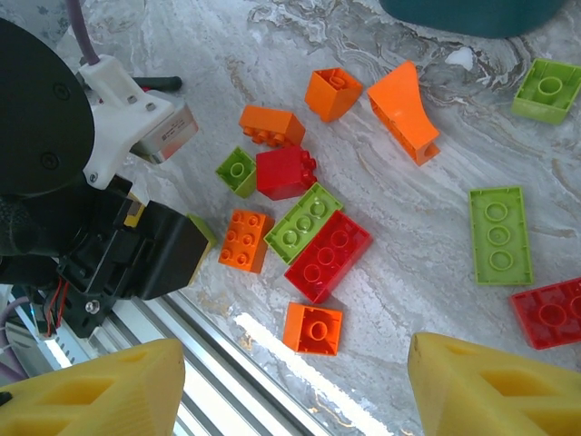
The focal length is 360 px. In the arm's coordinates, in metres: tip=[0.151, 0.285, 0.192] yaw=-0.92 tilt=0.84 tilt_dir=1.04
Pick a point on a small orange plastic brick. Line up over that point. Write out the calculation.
Small orange plastic brick: at (396, 100)
Spot straight below the gripper: (393, 339)
Gap right in the image ≈ 0.024 m
Gap up in the image ≈ 0.164 m
Image right, in the arm's axes = (cos(yaw), sin(yaw)) = (cos(-0.92), sin(-0.92)) = (0.606, -0.796)
Image up, in the arm's axes = (-sin(yaw), cos(yaw)) = (0.796, 0.606)
Move = gap right · image right + gap up · image up = 0.024 · (0.606, -0.796) + 0.164 · (0.796, 0.606) = (0.145, 0.080) m
New position = tip + move = (0.151, 0.285) + (0.145, 0.080) = (0.296, 0.365) m
Distance to move = √(0.145² + 0.080²) = 0.166 m
Lined up to begin with (within 0.02 m)? 0.166 ≥ 0.02, so no
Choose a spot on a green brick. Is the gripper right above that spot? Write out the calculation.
Green brick: at (503, 262)
Spot straight below the gripper: (393, 339)
Gap right in the image ≈ 0.075 m
Gap up in the image ≈ 0.044 m
Image right, in the arm's axes = (cos(yaw), sin(yaw)) = (cos(-0.92), sin(-0.92)) = (0.606, -0.796)
Image up, in the arm's axes = (-sin(yaw), cos(yaw)) = (0.796, 0.606)
Move = gap right · image right + gap up · image up = 0.075 · (0.606, -0.796) + 0.044 · (0.796, 0.606) = (0.080, -0.033) m
New position = tip + move = (0.151, 0.285) + (0.080, -0.033) = (0.231, 0.252) m
Distance to move = √(0.080² + (-0.033)²) = 0.087 m
Lined up (within 0.02 m)? 0.087 ≥ 0.02, so no
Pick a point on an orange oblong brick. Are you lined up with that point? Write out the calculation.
Orange oblong brick: at (277, 127)
Spot straight below the gripper: (393, 339)
Gap right in the image ≈ -0.070 m
Gap up in the image ≈ 0.164 m
Image right, in the arm's axes = (cos(yaw), sin(yaw)) = (cos(-0.92), sin(-0.92)) = (0.606, -0.796)
Image up, in the arm's axes = (-sin(yaw), cos(yaw)) = (0.796, 0.606)
Move = gap right · image right + gap up · image up = -0.070 · (0.606, -0.796) + 0.164 · (0.796, 0.606) = (0.088, 0.155) m
New position = tip + move = (0.151, 0.285) + (0.088, 0.155) = (0.239, 0.440) m
Distance to move = √(0.088² + 0.155²) = 0.178 m
Lined up (within 0.02 m)? 0.178 ≥ 0.02, so no
